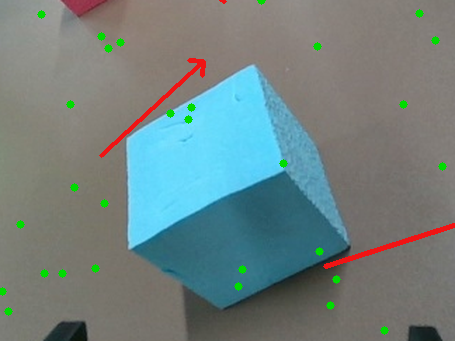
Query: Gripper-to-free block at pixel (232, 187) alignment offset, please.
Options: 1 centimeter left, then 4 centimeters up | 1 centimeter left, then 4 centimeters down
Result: 1 centimeter left, then 4 centimeters up
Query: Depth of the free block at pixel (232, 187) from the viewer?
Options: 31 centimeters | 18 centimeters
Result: 18 centimeters
